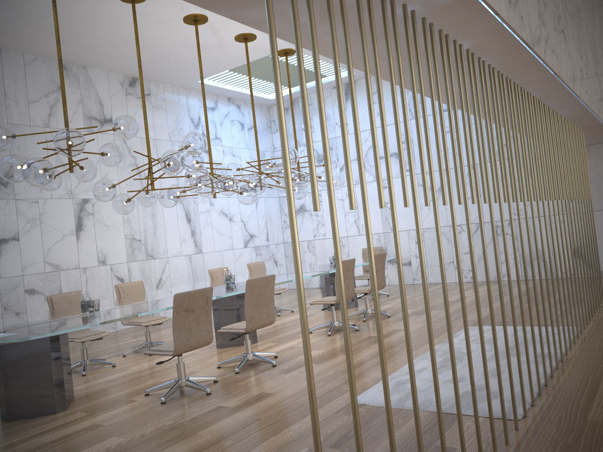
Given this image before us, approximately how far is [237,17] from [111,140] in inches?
326

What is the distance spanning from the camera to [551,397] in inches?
153

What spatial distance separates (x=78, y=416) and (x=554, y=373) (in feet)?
13.6

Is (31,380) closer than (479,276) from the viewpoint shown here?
Yes

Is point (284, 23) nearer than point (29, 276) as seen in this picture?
Yes

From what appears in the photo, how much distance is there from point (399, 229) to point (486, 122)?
28.9ft

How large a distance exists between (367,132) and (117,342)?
7400 millimetres

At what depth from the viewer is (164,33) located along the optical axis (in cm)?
875

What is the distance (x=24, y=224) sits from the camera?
28.3 feet

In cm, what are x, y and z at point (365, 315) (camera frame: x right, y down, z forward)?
(98, 137, 801)

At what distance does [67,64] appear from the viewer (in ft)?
31.3

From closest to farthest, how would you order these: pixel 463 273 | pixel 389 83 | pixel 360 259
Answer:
pixel 360 259 < pixel 463 273 < pixel 389 83

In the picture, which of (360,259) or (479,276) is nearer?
(360,259)

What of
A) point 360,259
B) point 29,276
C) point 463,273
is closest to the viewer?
point 29,276

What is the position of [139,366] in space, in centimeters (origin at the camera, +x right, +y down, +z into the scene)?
(-202, 175, 654)

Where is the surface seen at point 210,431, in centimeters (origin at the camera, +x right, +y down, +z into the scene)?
(-69, 155, 396)

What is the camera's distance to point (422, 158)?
8.26 ft

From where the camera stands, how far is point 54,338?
4.92 meters

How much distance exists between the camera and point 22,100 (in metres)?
8.80

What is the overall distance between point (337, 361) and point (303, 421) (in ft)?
5.80

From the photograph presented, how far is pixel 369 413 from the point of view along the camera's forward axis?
3.96m

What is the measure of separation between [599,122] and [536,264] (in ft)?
13.3

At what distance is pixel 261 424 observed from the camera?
3.98 m
